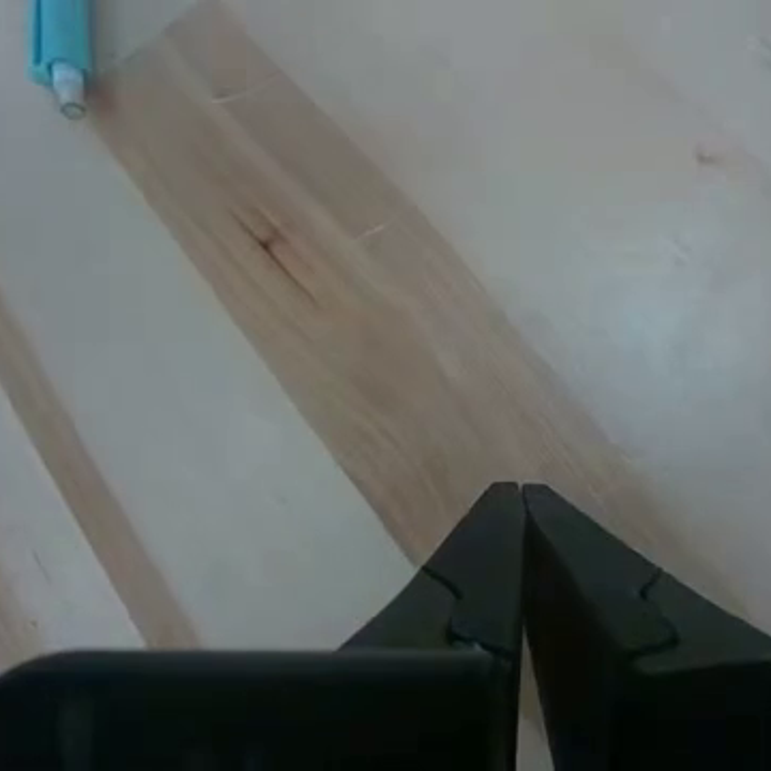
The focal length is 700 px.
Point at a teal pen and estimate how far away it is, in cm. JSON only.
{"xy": [50, 73], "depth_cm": 14.5}
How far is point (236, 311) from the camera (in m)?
0.130
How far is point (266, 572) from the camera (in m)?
0.117
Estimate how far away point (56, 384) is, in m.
0.132
